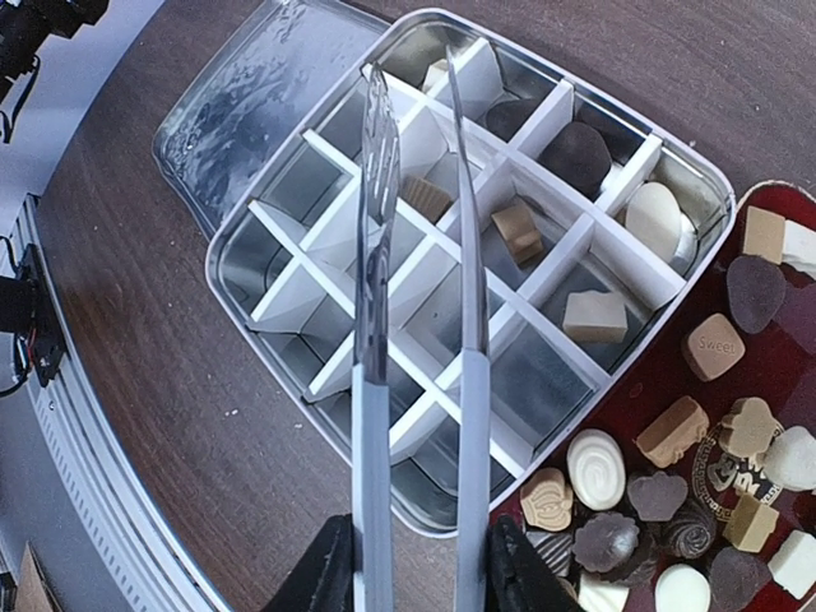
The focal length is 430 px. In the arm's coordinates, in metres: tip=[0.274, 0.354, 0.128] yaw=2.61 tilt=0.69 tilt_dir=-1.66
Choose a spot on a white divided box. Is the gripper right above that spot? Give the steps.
White divided box: pixel (551, 379)
Going straight down, the gripper lands at: (421, 534)
Error right in the picture ≈ 0.027 m
Error up in the picture ≈ 0.038 m
Picture right, in the arm's axes = (cos(yaw), sin(yaw)) = (cos(2.61), sin(2.61)) = (-0.862, 0.507)
Picture up, in the arm's axes = (-sin(yaw), cos(yaw)) = (-0.507, -0.862)
Move = error right · picture right + error up · picture up = 0.027 · (-0.862, 0.507) + 0.038 · (-0.507, -0.862) = (-0.043, -0.019) m
Goal = tip + move = (0.274, 0.354) + (-0.043, -0.019) = (0.231, 0.335) m
Length of the move = √((-0.043)² + (-0.019)²) = 0.047 m
Lined up (within 0.02 m)? 0.047 ≥ 0.02, so no
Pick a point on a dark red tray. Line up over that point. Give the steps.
Dark red tray: pixel (774, 372)
Going straight down, the gripper lands at: (421, 534)
Error right in the picture ≈ 0.141 m
Error up in the picture ≈ 0.031 m
Picture right, in the arm's axes = (cos(yaw), sin(yaw)) = (cos(2.61), sin(2.61)) = (-0.862, 0.507)
Picture up, in the arm's axes = (-sin(yaw), cos(yaw)) = (-0.507, -0.862)
Move = error right · picture right + error up · picture up = 0.141 · (-0.862, 0.507) + 0.031 · (-0.507, -0.862) = (-0.137, 0.045) m
Goal = tip + move = (0.274, 0.354) + (-0.137, 0.045) = (0.137, 0.399) m
Length of the move = √((-0.137)² + 0.045²) = 0.144 m
Lined up to begin with (within 0.02 m)? 0.144 ≥ 0.02, so no
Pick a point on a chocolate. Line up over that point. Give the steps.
Chocolate: pixel (755, 281)
Going straight down, the gripper lands at: (421, 534)
Error right in the picture ≈ 0.125 m
Error up in the picture ≈ 0.071 m
Picture right, in the arm's axes = (cos(yaw), sin(yaw)) = (cos(2.61), sin(2.61)) = (-0.862, 0.507)
Picture up, in the arm's axes = (-sin(yaw), cos(yaw)) = (-0.507, -0.862)
Move = error right · picture right + error up · picture up = 0.125 · (-0.862, 0.507) + 0.071 · (-0.507, -0.862) = (-0.144, 0.002) m
Goal = tip + move = (0.274, 0.354) + (-0.144, 0.002) = (0.130, 0.356) m
Length of the move = √((-0.144)² + 0.002²) = 0.144 m
Lined up to begin with (within 0.02 m)? 0.144 ≥ 0.02, so no
